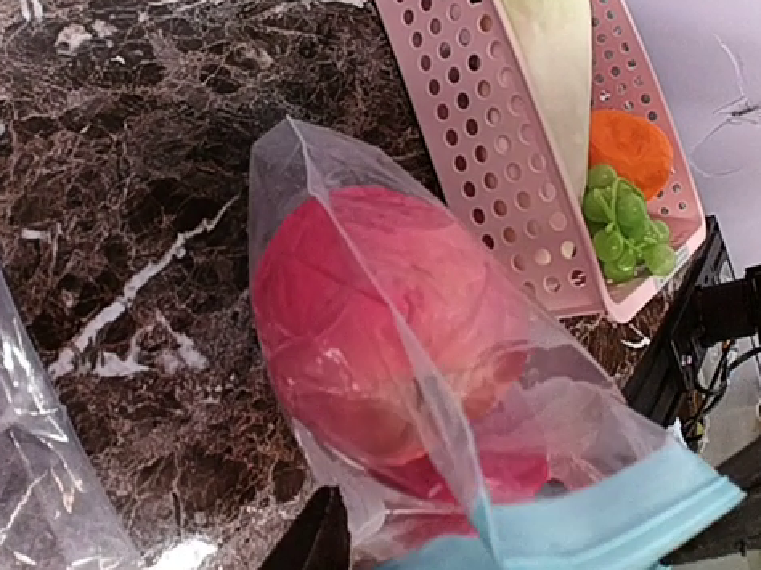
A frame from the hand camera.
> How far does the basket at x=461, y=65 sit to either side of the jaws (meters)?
Right by 0.014 m
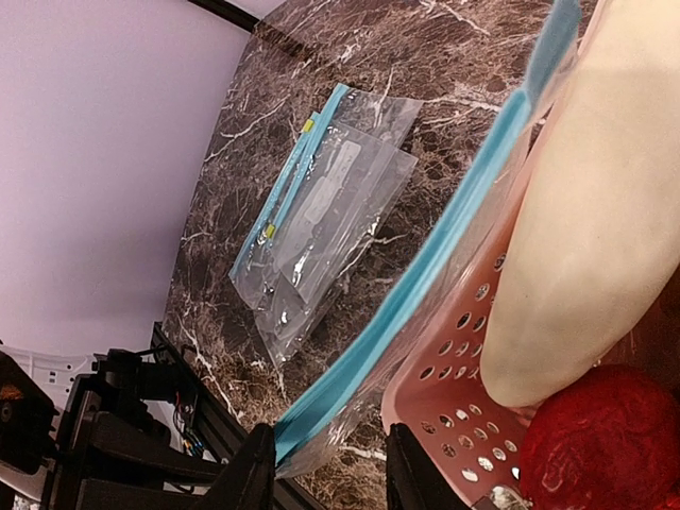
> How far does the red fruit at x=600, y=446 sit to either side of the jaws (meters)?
Right by 0.090 m
